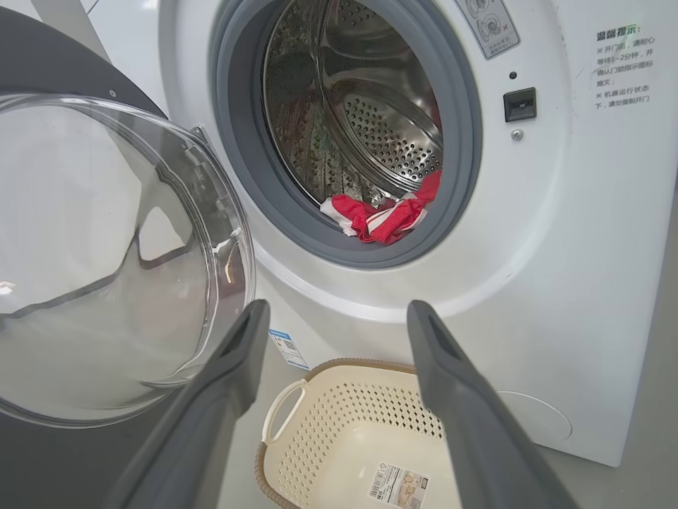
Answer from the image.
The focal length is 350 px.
Tell me if the spot at <665, 406> is farther away than the spot at <624, 428>. Answer yes or no. yes
Where along the depth axis is the spot at <233, 139>, counting from the camera, in centimeters? 42.0 centimetres
Need to know how much deeper the spot at <286, 412> is than the spot at <589, 47>. Measure in centimeters. 29.1 centimetres
